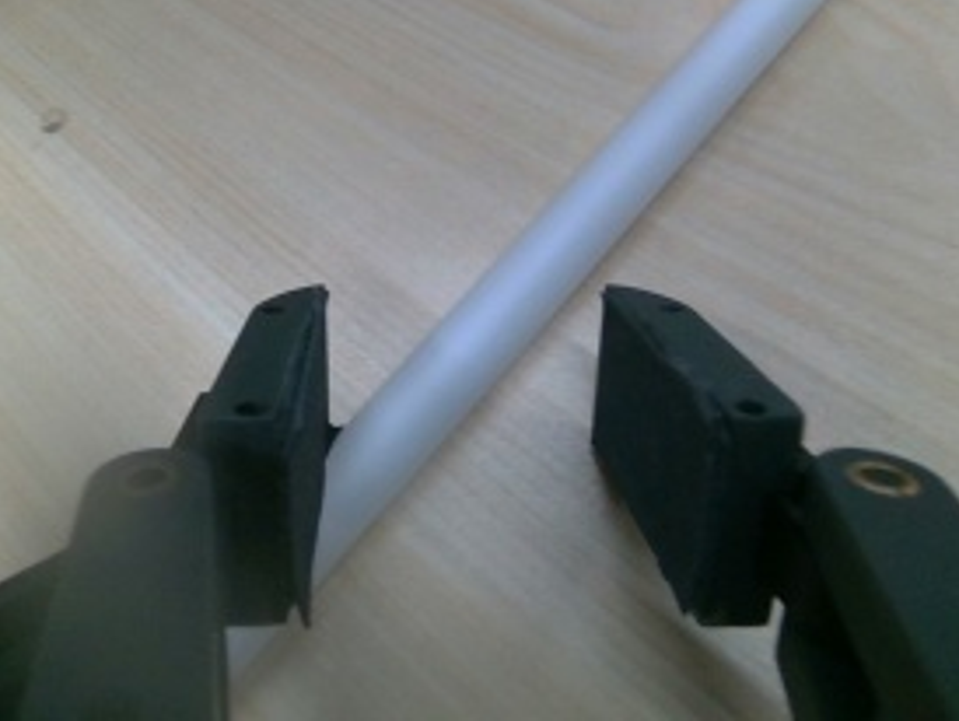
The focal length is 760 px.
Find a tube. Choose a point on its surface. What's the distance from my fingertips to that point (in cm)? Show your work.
Where the fingertips would meet: pixel (457, 344), depth ≈ 11.2 cm
Tube: pixel (635, 173), depth ≈ 12.8 cm
Ahead = object depth - fingertip depth = 12.8 - 11.2 = 1.6 cm
Right of the fingertips ≈ 3.1 cm
Down from the fingertips ≈ -2.8 cm
Distance = √(ahead² + right² + down²) = √(1.6² + 3.1² + (-2.8)²) = 4.5 cm
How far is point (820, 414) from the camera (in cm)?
10.9
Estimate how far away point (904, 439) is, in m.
0.106
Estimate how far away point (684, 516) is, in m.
0.073
